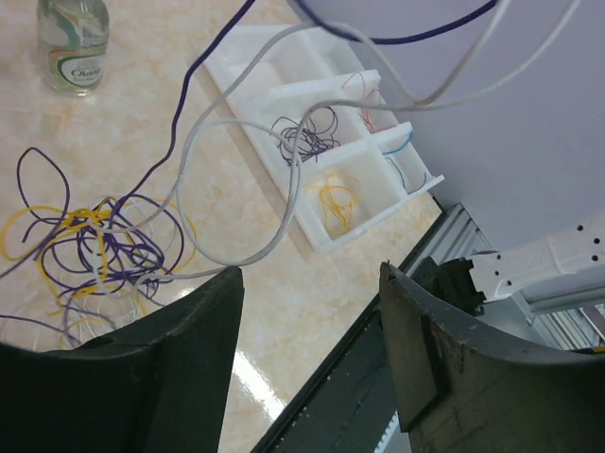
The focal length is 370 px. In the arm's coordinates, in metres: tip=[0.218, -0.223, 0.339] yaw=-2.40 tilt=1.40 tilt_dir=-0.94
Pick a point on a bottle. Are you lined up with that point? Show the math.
Bottle: pixel (72, 25)
Where the gripper would land if lowered vertically: (151, 367)
Error right in the picture: about -0.163 m
Error up in the picture: about 0.304 m
Picture right, in the arm's axes = (cos(yaw), sin(yaw)) = (cos(-2.40), sin(-2.40)) = (-0.737, -0.675)
Picture up, in the arm's axes = (-sin(yaw), cos(yaw)) = (0.675, -0.737)
Move = error right * picture right + error up * picture up = -0.163 * (-0.737, -0.675) + 0.304 * (0.675, -0.737) = (0.325, -0.114) m
Goal = tip + move = (0.218, -0.223) + (0.325, -0.114) = (0.543, -0.337) m
Distance to move = sqrt(0.325^2 + (-0.114)^2) = 0.344 m
Lined up (within 0.02 m)? 0.344 >= 0.02, so no
